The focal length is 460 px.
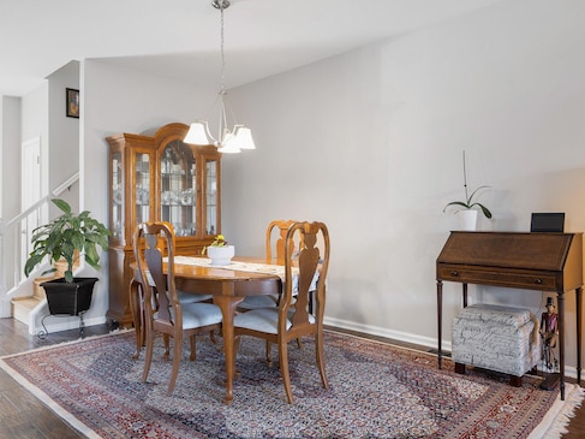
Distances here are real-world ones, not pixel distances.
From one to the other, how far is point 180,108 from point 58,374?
313 centimetres

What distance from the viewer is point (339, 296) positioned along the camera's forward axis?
445 centimetres

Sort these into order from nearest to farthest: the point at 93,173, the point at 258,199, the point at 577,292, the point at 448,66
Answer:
the point at 577,292 → the point at 448,66 → the point at 93,173 → the point at 258,199

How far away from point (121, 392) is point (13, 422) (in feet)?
1.85

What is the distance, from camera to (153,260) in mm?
2752

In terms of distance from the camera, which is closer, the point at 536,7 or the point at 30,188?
the point at 536,7

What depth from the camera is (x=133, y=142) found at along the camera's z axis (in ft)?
14.2

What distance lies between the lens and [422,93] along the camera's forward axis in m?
3.83

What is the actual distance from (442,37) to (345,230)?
1.84m

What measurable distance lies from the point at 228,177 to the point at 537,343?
3.72 metres

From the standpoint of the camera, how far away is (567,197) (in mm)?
3112

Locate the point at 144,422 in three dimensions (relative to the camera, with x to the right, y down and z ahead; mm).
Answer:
(-757, 1038, 2348)

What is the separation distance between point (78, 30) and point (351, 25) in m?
2.22

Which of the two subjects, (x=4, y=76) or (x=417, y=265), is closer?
(x=417, y=265)

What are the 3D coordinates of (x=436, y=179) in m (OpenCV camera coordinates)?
(1.16, -0.32, 3.73)

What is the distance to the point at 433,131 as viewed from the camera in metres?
3.76

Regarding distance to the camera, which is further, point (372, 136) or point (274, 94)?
point (274, 94)

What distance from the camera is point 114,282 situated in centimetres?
438

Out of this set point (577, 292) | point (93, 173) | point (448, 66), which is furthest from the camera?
point (93, 173)

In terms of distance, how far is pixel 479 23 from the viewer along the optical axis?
3488 mm

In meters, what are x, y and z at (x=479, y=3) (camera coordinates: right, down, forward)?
(1.36, -1.57, 3.36)

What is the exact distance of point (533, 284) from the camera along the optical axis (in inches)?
108

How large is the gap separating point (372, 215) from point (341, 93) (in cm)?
122
